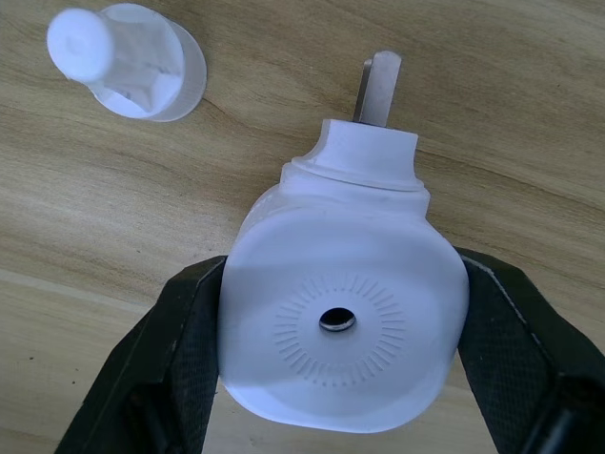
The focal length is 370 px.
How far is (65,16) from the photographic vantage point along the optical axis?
0.069 m

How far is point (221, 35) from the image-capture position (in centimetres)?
10.5

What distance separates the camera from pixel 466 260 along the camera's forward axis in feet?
0.287

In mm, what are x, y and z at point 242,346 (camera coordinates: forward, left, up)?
(83, 13, -26)

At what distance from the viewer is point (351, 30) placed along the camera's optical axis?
0.104 metres

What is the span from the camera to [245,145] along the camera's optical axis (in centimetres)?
11.4

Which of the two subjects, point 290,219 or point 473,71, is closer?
point 290,219

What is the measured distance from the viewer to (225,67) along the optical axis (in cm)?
10.8

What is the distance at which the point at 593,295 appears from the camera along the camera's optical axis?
0.127m

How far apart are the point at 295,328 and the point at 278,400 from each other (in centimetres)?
1.9

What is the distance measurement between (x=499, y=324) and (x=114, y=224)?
115 mm

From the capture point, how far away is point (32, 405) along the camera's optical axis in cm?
14.7

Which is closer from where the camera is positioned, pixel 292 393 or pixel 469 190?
pixel 292 393

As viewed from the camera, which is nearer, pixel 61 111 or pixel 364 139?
pixel 364 139

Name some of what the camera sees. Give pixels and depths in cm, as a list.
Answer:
- mosquito repellent heater (342, 322): 8.6 cm
- metal prong (377, 89): 8.6 cm
- loose white cap (131, 63): 8.0 cm

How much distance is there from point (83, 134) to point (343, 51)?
0.082 metres

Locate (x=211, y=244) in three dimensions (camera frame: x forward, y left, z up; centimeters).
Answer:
(12.4, 3.0, -0.6)

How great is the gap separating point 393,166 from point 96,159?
3.60 inches
